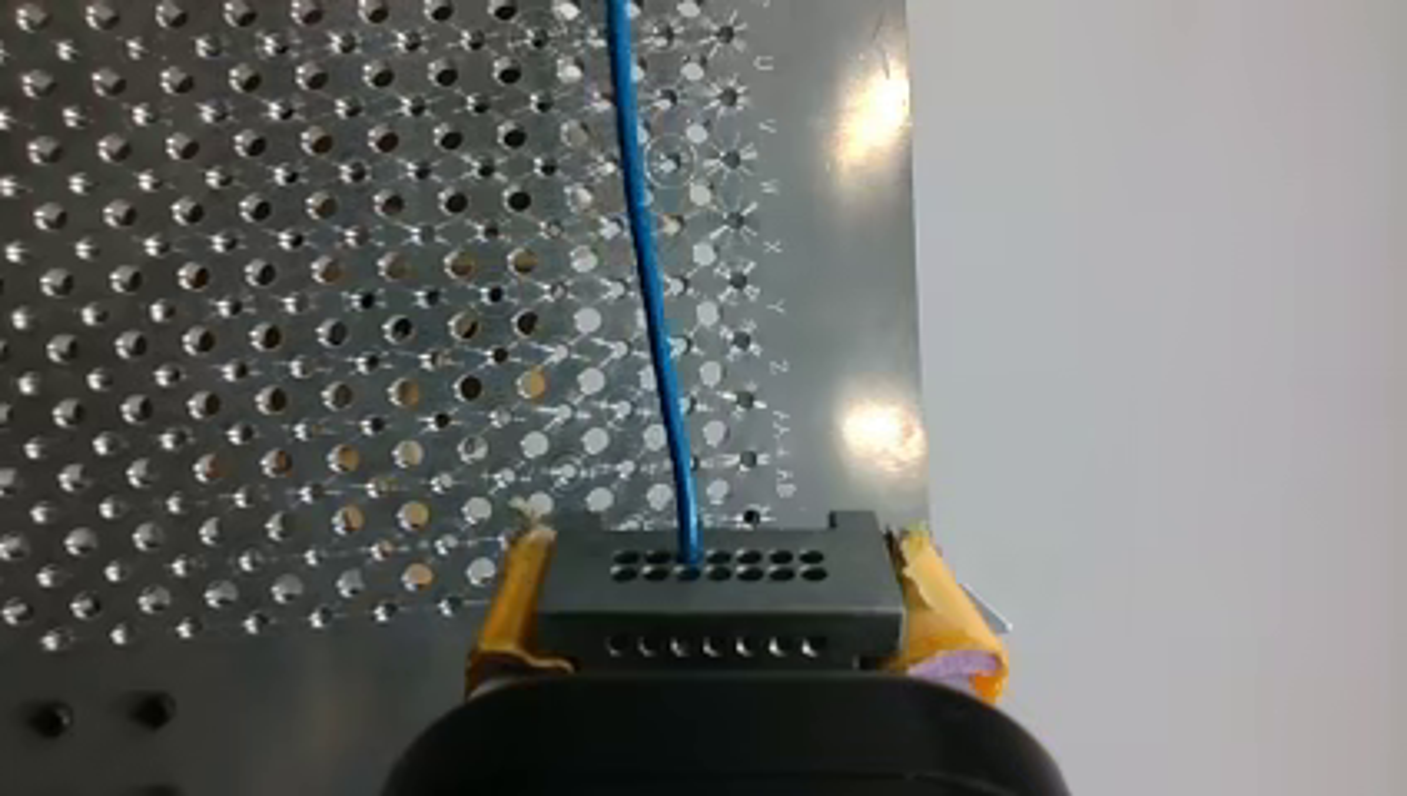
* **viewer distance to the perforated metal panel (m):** 0.317
